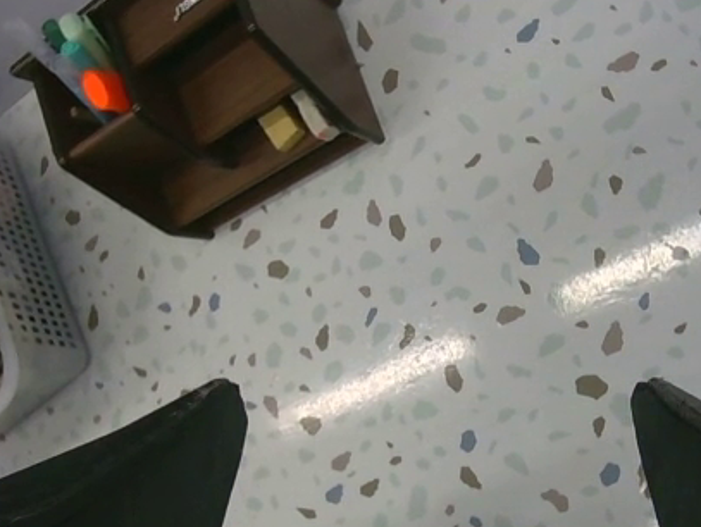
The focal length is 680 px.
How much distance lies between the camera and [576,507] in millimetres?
425

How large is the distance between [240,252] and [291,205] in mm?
64

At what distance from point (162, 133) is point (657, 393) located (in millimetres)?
422

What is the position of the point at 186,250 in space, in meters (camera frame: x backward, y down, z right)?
(-0.620, -0.010, -0.141)

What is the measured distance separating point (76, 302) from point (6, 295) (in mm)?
90

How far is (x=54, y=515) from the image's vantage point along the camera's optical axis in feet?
0.263

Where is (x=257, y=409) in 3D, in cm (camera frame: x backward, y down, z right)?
(-56.7, 12.0, -7.5)

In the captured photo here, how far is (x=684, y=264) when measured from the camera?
0.402m

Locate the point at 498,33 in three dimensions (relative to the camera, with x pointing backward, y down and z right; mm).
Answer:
(-481, -164, 106)

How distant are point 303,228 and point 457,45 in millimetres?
184

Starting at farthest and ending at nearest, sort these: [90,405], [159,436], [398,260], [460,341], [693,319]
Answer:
1. [90,405]
2. [398,260]
3. [460,341]
4. [693,319]
5. [159,436]

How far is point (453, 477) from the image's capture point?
472 millimetres

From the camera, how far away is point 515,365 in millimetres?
455

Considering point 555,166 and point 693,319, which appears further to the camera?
point 555,166

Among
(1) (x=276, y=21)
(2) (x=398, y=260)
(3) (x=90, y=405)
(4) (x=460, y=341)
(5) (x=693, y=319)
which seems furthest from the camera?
(3) (x=90, y=405)

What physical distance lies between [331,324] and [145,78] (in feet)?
0.713

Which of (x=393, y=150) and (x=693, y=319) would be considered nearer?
(x=693, y=319)

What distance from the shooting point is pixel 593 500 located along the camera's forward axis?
0.420 metres

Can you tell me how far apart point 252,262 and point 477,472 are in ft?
0.833

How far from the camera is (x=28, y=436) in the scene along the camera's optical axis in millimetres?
712

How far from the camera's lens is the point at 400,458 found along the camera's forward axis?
0.495 meters

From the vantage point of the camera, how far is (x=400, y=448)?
496 millimetres
